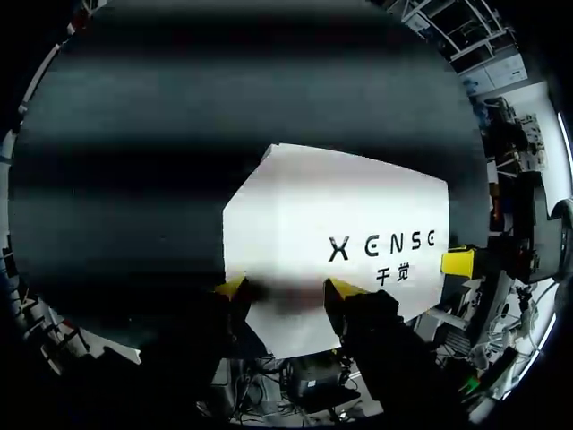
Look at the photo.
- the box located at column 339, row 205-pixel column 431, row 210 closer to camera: the box located at column 339, row 205
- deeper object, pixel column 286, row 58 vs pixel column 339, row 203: pixel column 286, row 58
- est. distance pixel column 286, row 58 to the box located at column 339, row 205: 16.2 centimetres
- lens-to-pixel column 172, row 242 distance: 12.3 centimetres
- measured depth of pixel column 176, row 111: 12.4 centimetres
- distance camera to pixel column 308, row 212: 11.0 centimetres
